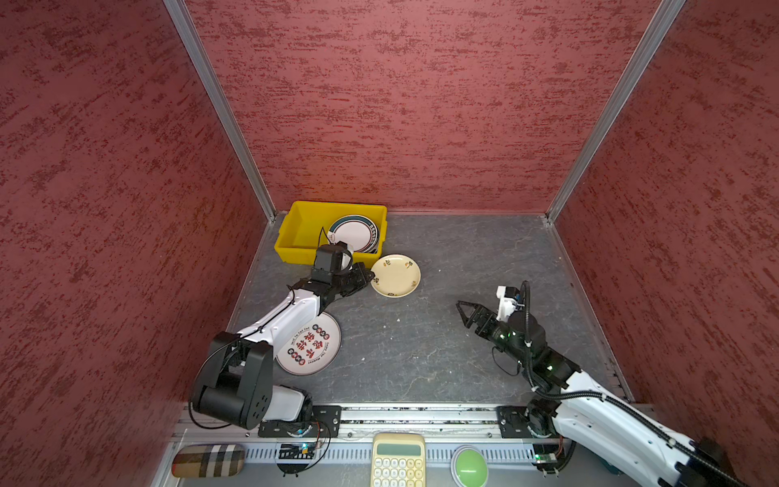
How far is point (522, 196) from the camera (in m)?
1.217
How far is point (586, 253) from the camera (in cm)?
108.0
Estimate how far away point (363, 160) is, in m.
1.081
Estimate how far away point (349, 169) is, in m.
1.106
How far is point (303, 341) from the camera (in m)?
0.886
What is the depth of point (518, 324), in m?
0.617
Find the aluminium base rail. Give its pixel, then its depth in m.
(441, 429), 0.742 m
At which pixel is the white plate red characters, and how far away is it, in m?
(315, 350), 0.868 m
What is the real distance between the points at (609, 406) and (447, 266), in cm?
63.0
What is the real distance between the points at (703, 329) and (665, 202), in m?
0.314
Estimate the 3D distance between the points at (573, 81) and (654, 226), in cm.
47.3
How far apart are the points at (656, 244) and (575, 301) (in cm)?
31.0
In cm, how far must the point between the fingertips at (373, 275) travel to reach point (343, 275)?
14.6
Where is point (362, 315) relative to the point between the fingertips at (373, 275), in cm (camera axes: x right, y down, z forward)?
-4.1, 13.8, 6.0
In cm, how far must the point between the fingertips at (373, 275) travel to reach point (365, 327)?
17.3
